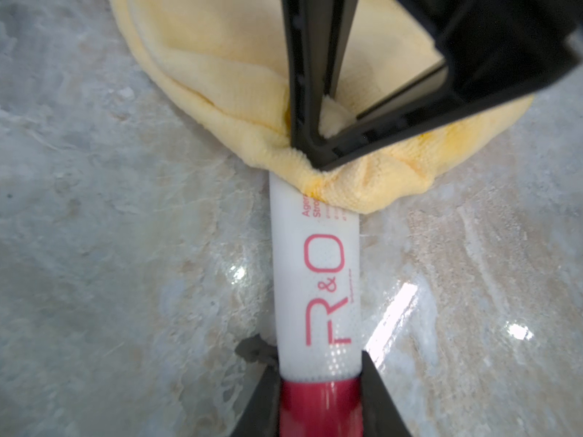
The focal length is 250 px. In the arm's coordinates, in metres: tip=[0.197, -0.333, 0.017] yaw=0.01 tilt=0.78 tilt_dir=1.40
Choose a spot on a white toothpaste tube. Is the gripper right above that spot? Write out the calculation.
White toothpaste tube: pixel (315, 287)
Spot straight below the gripper: (322, 358)
Error right in the picture ~ -0.006 m
Error up in the picture ~ 0.024 m
Picture right, in the arm's axes = (cos(yaw), sin(yaw)) = (cos(0.01), sin(0.01)) = (1.000, 0.010)
Picture up, in the arm's axes = (-sin(yaw), cos(yaw)) = (-0.010, 1.000)
Move = error right * picture right + error up * picture up = -0.006 * (1.000, 0.010) + 0.024 * (-0.010, 1.000) = (-0.006, 0.024) m
Target = tip + move = (0.197, -0.333) + (-0.006, 0.024) = (0.191, -0.309) m
Distance to move = sqrt((-0.006)**2 + 0.024**2) = 0.025 m
Lined up (within 0.02 m)? 0.025 >= 0.02, so no
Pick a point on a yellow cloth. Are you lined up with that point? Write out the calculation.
Yellow cloth: pixel (210, 68)
Spot straight below the gripper: (322, 358)
Error right in the picture ~ -0.049 m
Error up in the picture ~ 0.105 m
Picture right, in the arm's axes = (cos(yaw), sin(yaw)) = (cos(0.01), sin(0.01)) = (1.000, 0.010)
Picture up, in the arm's axes = (-sin(yaw), cos(yaw)) = (-0.010, 1.000)
Move = error right * picture right + error up * picture up = -0.049 * (1.000, 0.010) + 0.105 * (-0.010, 1.000) = (-0.050, 0.105) m
Target = tip + move = (0.197, -0.333) + (-0.050, 0.105) = (0.147, -0.228) m
Distance to move = sqrt((-0.050)**2 + 0.105**2) = 0.116 m
Lined up (within 0.02 m)? 0.116 >= 0.02, so no
